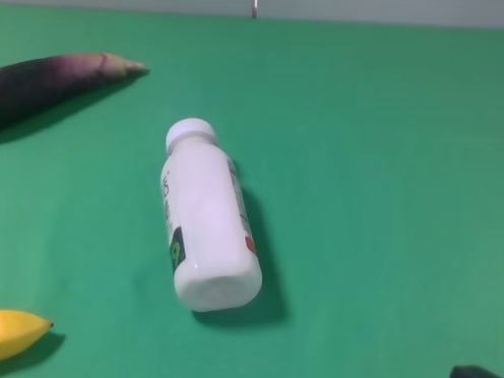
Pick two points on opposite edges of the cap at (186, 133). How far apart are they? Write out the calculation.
True size: about 3.6 cm
Edge pixels: (167, 137), (213, 128)
Size in the image = sqrt((213 - 167)^2 + (137 - 128)^2) = 47 px
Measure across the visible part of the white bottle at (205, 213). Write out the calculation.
True size: about 5.3 cm
Edge pixels: (167, 220), (244, 207)
Size in the image = sqrt((244 - 167)^2 + (220 - 207)^2) = 78 px
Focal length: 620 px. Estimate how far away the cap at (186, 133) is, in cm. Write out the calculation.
Distance = focal length * true size / size in the image = 620 * 3.6 / 47 = 47.5 cm
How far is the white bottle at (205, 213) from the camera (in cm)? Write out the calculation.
Distance = focal length * true size / size in the image = 620 * 5.3 / 78 = 42.1 cm
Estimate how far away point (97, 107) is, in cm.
56.1
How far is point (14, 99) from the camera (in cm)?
53.1
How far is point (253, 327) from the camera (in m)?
0.404
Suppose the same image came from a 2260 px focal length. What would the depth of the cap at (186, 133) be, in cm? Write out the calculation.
Distance = focal length * true size / size in the image = 2260 * 3.6 / 47 = 173.1 cm
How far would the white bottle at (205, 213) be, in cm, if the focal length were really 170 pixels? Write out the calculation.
Distance = focal length * true size / size in the image = 170 * 5.3 / 78 = 11.6 cm
